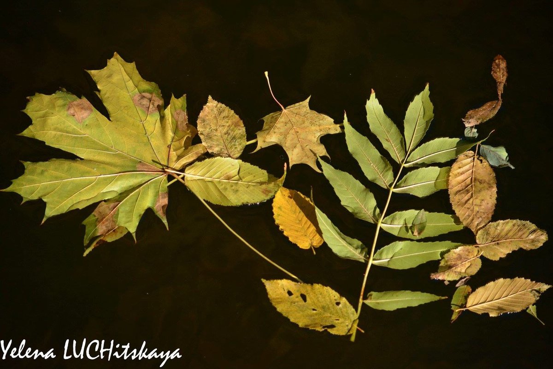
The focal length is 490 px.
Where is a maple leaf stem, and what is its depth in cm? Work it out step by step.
Location: (233, 231)
Endpoints: (166, 169), (302, 282)
Apparent size = √((302 - 166)² + (282 - 169)²) = 177 px
Physical size ≈ 16.2 cm
Depth = focal length × physical size / apparent size = 490 × 16.2 / 177 = 44.8 cm
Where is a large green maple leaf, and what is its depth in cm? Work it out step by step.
Location: (108, 151)
Endpoints: (45, 211), (185, 97)
Apparent size = √((185 - 45)² + (211 - 97)²) = 181 px
Physical size ≈ 15.8 cm
Depth = focal length × physical size / apparent size = 490 × 15.8 / 181 = 42.8 cm
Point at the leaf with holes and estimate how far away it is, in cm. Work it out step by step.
Location: (312, 306)
Endpoints: (261, 279), (355, 324)
Apparent size = √((355 - 261)² + (324 - 279)²) = 104 px
Physical size ≈ 9.0 cm
Depth = focal length × physical size / apparent size = 490 × 9.0 / 104 = 42.4 cm
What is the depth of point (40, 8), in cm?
47.6
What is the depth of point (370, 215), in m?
0.438
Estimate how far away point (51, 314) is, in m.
0.460
